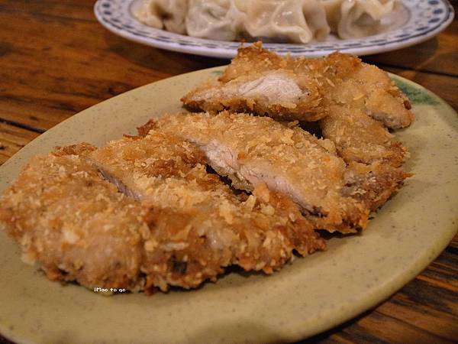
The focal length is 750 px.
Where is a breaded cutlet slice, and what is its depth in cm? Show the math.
Location: (200, 212)
Opposite edges: (90, 155), (305, 254)
Span in the image = sqrt((305 - 90)**2 + (254 - 155)**2) = 237 px
Real span ~ 9.5 cm
Distance from the camera = focal length * real span / span in the image = 750 * 9.5 / 237 = 30.1 cm
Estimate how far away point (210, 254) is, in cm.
28.8
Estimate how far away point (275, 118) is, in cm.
37.8
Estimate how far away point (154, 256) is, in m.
0.284
